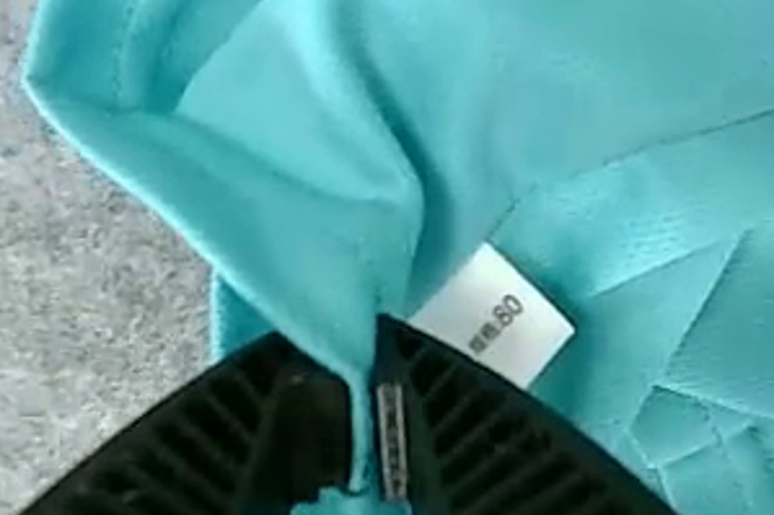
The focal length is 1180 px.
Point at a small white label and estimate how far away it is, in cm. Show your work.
Position in the image: (498, 327)
Edges: (448, 280), (541, 370)
Span in pixels = sqrt((541 - 448)**2 + (370 - 280)**2) = 129 px
Real span ~ 1.8 cm
Depth = focal length * real span / span in pixels = 1180 * 1.8 / 129 = 16.5 cm
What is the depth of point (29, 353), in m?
0.186
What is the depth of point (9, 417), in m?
0.192
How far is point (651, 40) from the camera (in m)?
0.146
